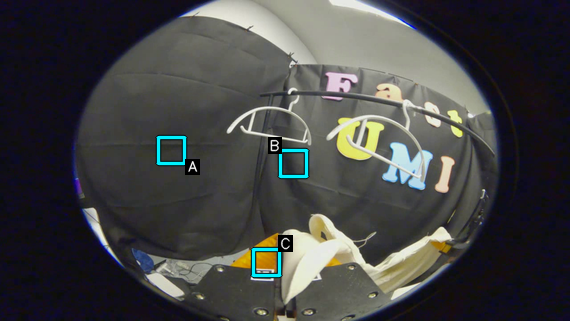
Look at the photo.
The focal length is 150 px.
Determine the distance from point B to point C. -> around 1012 mm
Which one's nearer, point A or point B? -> point A
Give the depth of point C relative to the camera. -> around 80 mm
